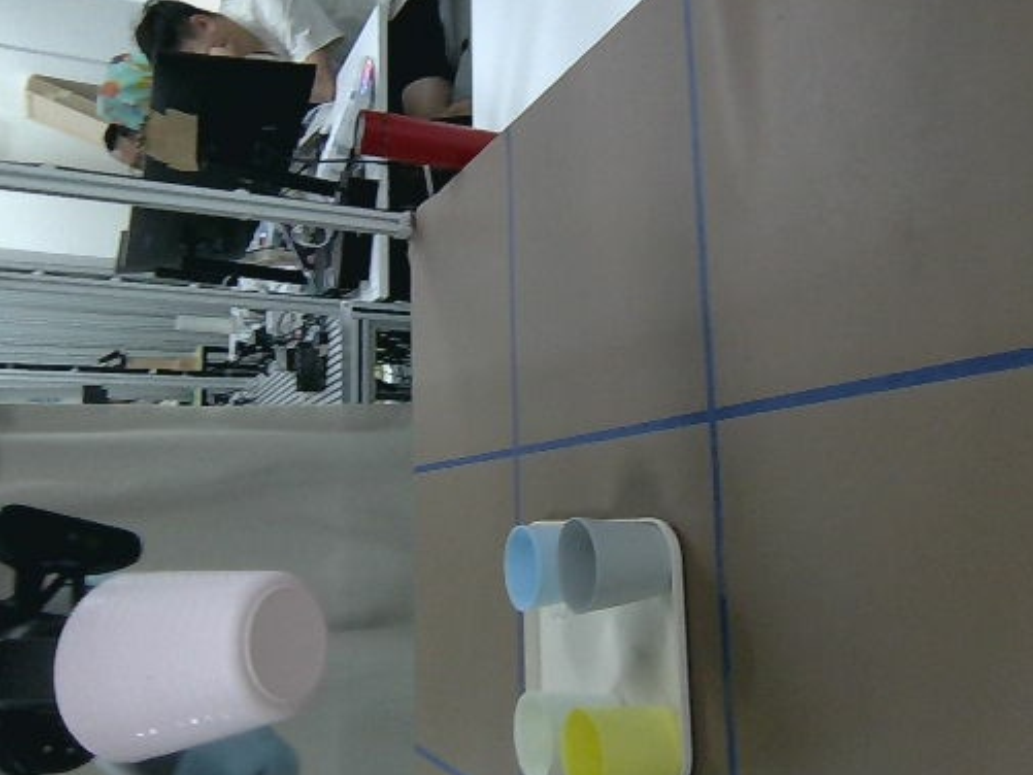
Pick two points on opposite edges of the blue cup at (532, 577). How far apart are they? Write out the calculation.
Actual size ≈ 7.3 cm
Edges: (532, 607), (534, 522)
Apparent size = sqrt((534 - 532)^2 + (607 - 522)^2) = 85 px
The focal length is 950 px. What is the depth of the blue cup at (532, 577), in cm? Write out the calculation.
Distance = focal length * actual size / apparent size = 950 * 7.3 / 85 = 81.6 cm
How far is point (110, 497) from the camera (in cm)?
174.1
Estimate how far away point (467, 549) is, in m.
1.224
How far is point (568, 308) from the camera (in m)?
1.003
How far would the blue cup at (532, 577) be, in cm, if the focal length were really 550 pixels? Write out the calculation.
Distance = focal length * actual size / apparent size = 550 * 7.3 / 85 = 47.2 cm
